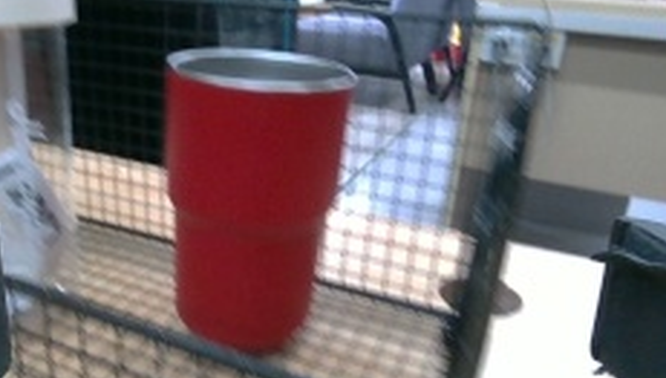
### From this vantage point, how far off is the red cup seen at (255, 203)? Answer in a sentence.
The distance from the camera to the red cup seen at (255, 203) is 26.5 centimetres.

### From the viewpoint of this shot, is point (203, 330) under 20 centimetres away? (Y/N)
N

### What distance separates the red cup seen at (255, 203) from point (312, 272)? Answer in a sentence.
The vector from the red cup seen at (255, 203) to point (312, 272) has a length of 6.1 centimetres.

